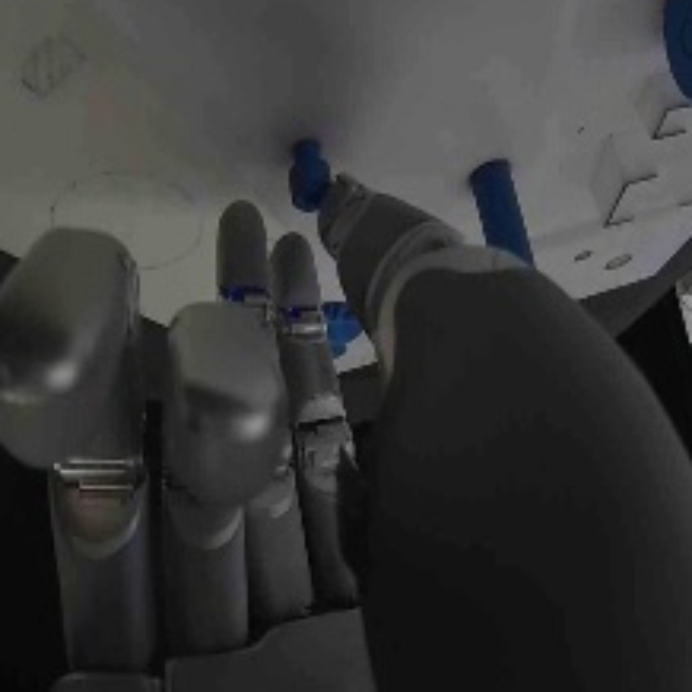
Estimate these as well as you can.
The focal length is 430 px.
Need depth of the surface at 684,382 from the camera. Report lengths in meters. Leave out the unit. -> 1.119
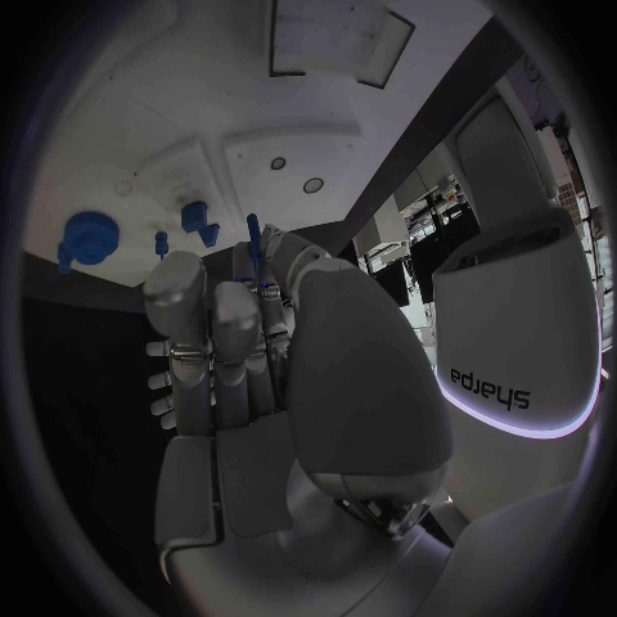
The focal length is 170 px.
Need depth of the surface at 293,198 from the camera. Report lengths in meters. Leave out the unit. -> 0.179
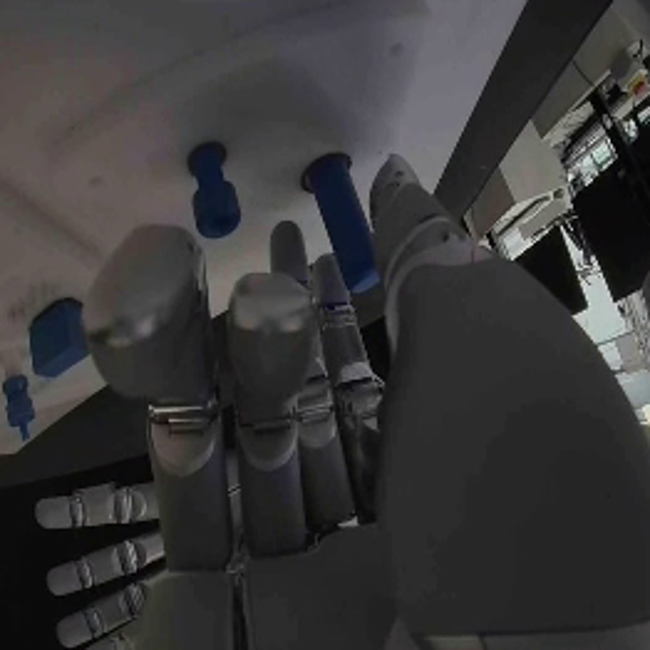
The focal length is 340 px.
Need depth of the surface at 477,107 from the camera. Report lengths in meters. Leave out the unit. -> 0.147
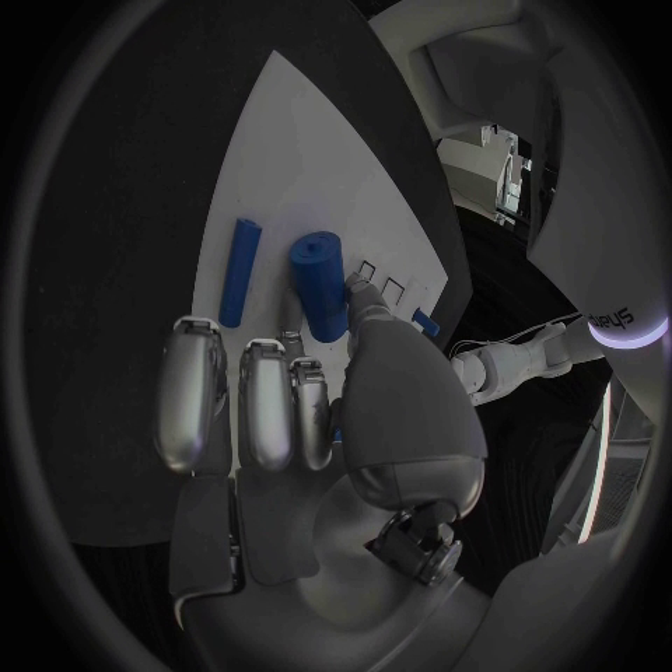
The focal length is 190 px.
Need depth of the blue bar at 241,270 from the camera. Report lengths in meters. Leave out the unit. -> 0.091
